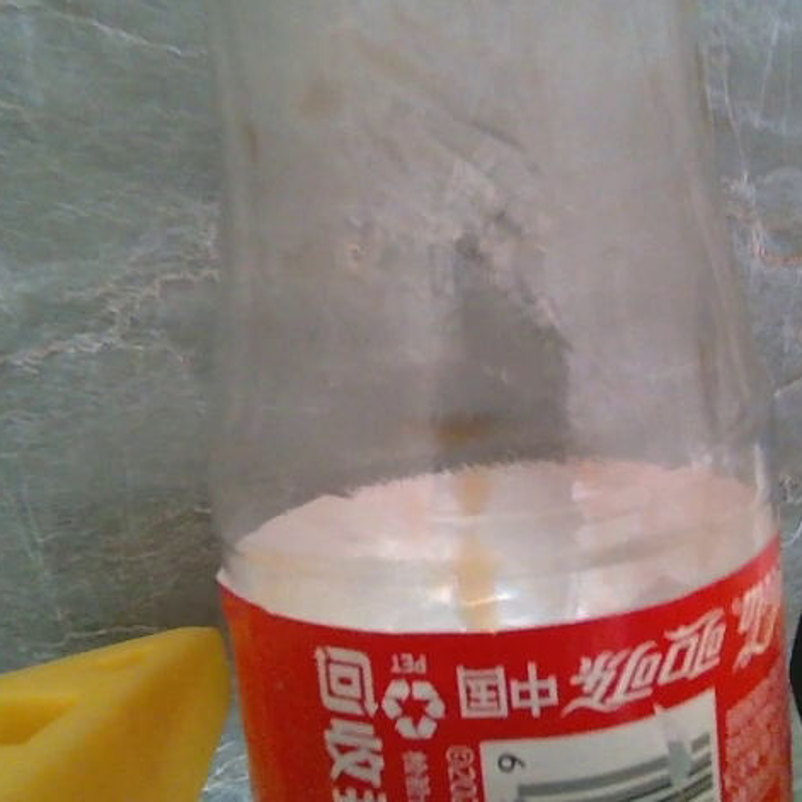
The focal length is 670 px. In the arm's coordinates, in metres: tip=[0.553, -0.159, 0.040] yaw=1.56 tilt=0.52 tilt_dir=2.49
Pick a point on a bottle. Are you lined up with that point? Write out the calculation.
Bottle: pixel (513, 138)
Spot straight below the gripper: (471, 597)
Error right in the picture ≈ 0.008 m
Error up in the picture ≈ 0.076 m
Picture right, in the arm's axes = (cos(yaw), sin(yaw)) = (cos(1.56), sin(1.56)) = (0.011, 1.000)
Picture up, in the arm's axes = (-sin(yaw), cos(yaw)) = (-1.000, 0.011)
Move = error right × picture right + error up × picture up = 0.008 × (0.011, 1.000) + 0.076 × (-1.000, 0.011) = (-0.076, 0.009) m
Target = tip + move = (0.553, -0.159) + (-0.076, 0.009) = (0.477, -0.150) m
Length of the move = √((-0.076)² + 0.009²) = 0.077 m
Lined up (within 0.02 m)? 0.077 ≥ 0.02, so no
